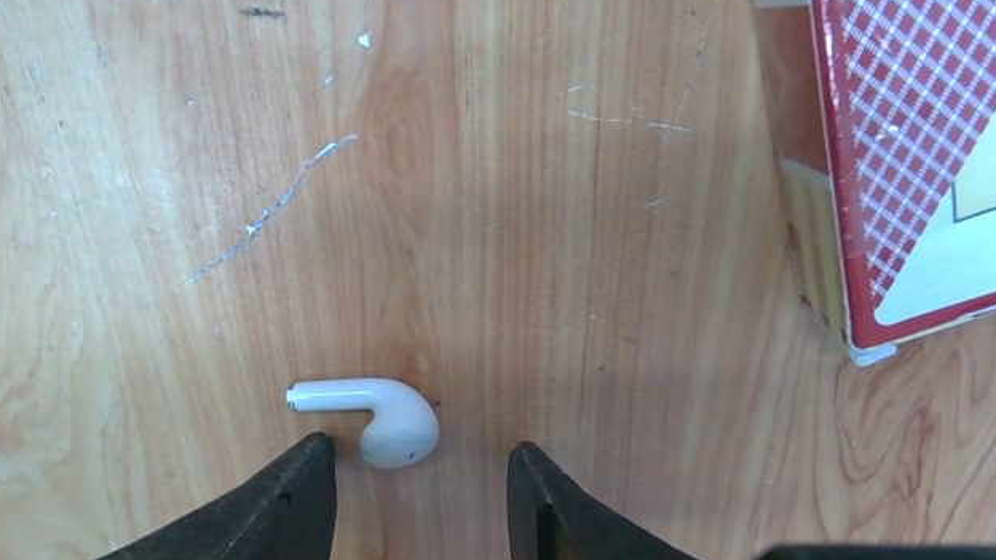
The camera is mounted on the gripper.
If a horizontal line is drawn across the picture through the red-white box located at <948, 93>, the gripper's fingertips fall below it.
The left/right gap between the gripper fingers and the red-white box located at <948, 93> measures 80 mm to the right.
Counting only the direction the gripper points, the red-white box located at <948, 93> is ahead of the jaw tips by 14 mm.
